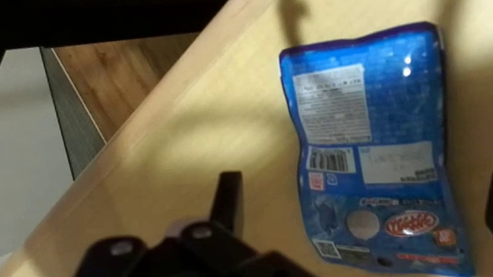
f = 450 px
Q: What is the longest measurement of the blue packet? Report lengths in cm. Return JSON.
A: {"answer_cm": 11.7}
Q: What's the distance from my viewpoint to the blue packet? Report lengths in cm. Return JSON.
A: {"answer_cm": 20.1}
